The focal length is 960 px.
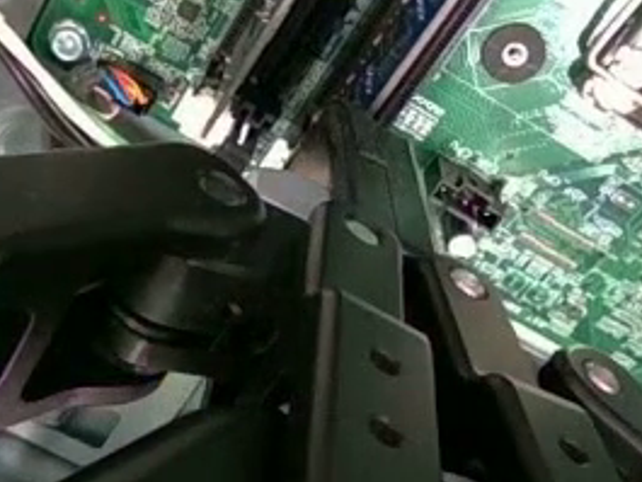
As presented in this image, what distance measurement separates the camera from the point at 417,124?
0.192m

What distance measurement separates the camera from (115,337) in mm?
112

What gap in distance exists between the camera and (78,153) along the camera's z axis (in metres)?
0.108

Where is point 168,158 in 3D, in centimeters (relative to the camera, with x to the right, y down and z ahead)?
(-1.9, -1.0, 11.8)

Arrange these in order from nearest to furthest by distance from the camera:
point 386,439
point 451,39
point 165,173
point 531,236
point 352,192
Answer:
point 386,439 < point 165,173 < point 352,192 < point 451,39 < point 531,236

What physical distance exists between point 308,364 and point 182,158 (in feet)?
0.126

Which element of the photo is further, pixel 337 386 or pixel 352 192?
pixel 352 192

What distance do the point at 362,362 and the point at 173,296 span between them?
1.07 inches

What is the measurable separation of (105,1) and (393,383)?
0.378ft

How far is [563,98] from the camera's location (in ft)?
0.617

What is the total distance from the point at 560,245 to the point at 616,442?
95mm

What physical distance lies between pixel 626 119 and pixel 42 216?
129 mm

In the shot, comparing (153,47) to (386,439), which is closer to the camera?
(386,439)

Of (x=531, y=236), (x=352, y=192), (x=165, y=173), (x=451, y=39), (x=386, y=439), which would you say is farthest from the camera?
(x=531, y=236)

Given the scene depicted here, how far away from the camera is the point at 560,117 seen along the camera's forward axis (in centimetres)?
19.0

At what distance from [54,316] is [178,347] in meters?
0.016

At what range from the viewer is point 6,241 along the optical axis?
90mm

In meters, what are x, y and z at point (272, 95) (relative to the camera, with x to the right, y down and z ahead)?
(-0.009, -0.027, 0.180)

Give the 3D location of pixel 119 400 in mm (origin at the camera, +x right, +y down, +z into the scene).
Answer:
(-24, 19, 112)

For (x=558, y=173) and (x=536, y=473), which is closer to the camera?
(x=536, y=473)

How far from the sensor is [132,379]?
0.366ft

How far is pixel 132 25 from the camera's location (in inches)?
7.18

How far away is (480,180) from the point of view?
0.197 metres
